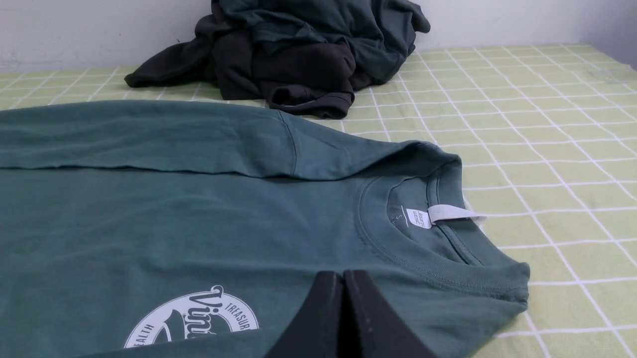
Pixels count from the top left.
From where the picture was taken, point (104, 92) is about 63 centimeters away.
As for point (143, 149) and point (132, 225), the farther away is point (143, 149).
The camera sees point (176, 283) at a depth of 33 centimeters.
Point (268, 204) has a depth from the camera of 41 centimeters.
